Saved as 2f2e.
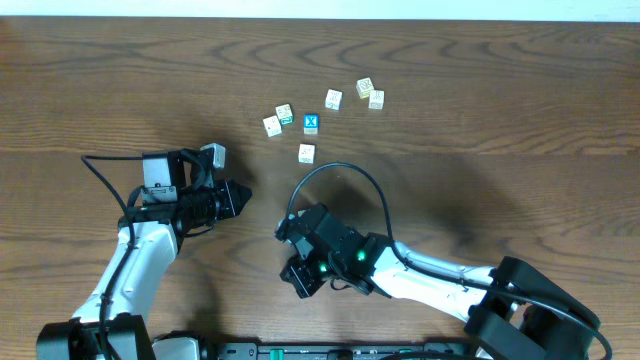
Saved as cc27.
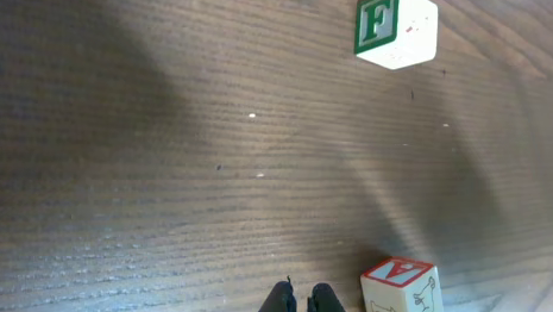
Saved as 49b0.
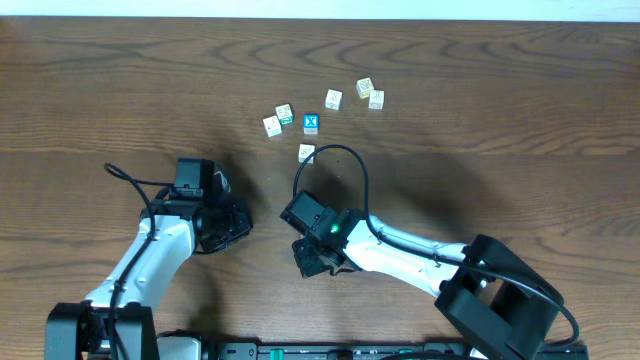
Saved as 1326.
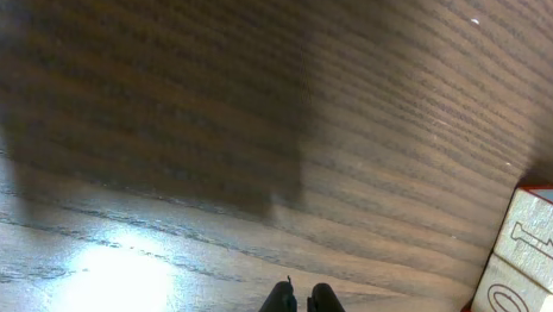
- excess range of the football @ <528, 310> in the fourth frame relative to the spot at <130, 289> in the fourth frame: 3.2 cm.
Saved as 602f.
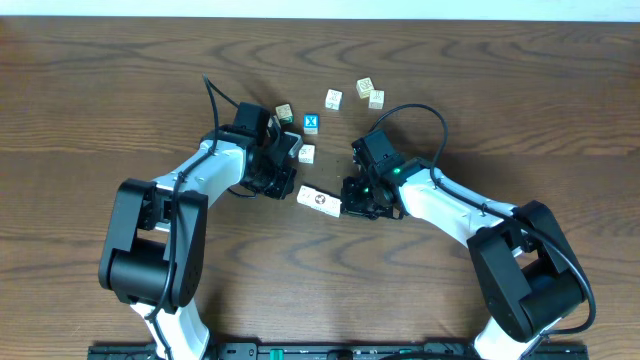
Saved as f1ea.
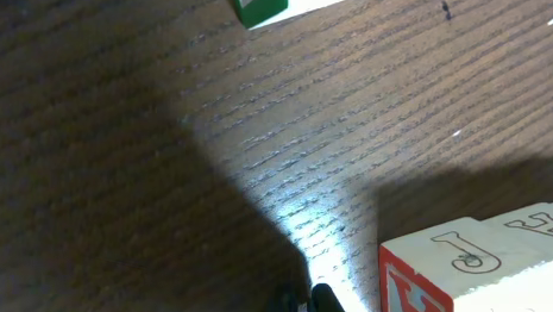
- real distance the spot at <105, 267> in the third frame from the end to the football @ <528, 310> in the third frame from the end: 14.8 cm.
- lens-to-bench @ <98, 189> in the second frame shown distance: 13.9 cm.
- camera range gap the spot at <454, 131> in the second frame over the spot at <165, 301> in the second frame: 10.8 cm.
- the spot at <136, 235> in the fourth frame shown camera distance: 10.1 cm.
